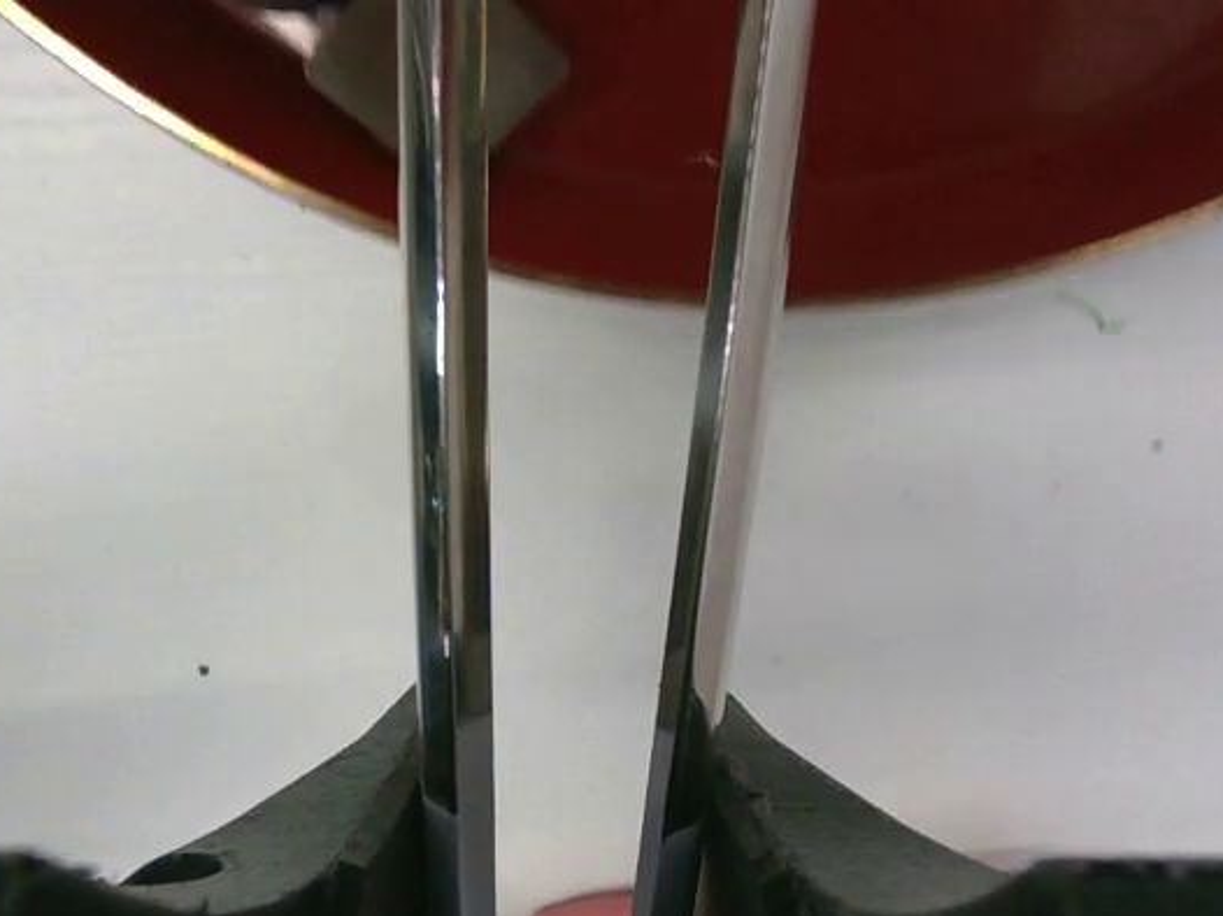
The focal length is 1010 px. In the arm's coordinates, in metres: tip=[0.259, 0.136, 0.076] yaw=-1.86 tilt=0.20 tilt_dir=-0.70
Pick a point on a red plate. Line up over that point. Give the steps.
Red plate: pixel (1028, 126)
Spot straight below the gripper: (540, 421)
Error right in the image ≈ 0.082 m
Error up in the image ≈ 0.058 m
Image right, in the arm's axes = (cos(yaw), sin(yaw)) = (cos(-1.86), sin(-1.86)) = (-0.285, -0.958)
Image up, in the arm's axes = (-sin(yaw), cos(yaw)) = (0.958, -0.285)
Move = error right × image right + error up × image up = 0.082 × (-0.285, -0.958) + 0.058 × (0.958, -0.285) = (0.032, -0.095) m
New position = tip + move = (0.259, 0.136) + (0.032, -0.095) = (0.291, 0.041) m
Length of the move = √(0.032² + (-0.095)²) = 0.100 m
Lined up already (within 0.02 m)? 0.100 ≥ 0.02, so no
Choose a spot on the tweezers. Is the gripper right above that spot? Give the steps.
Tweezers: pixel (687, 719)
Spot straight below the gripper: (540, 421)
Error right in the image ≈ 0.011 m
Error up in the image ≈ 0.023 m, ignoring height (the point only appears below the landing spot because of the viewpoint)
Image right, in the arm's axes = (cos(yaw), sin(yaw)) = (cos(-1.86), sin(-1.86)) = (-0.285, -0.958)
Image up, in the arm's axes = (-sin(yaw), cos(yaw)) = (0.958, -0.285)
Move = error right × image right + error up × image up = 0.011 × (-0.285, -0.958) + 0.023 × (0.958, -0.285) = (0.019, -0.017) m
New position = tip + move = (0.259, 0.136) + (0.019, -0.017) = (0.278, 0.119) m
Length of the move = √(0.019² + (-0.017)²) = 0.025 m
Lined up (within 0.02 m)? 0.025 ≥ 0.02, so no
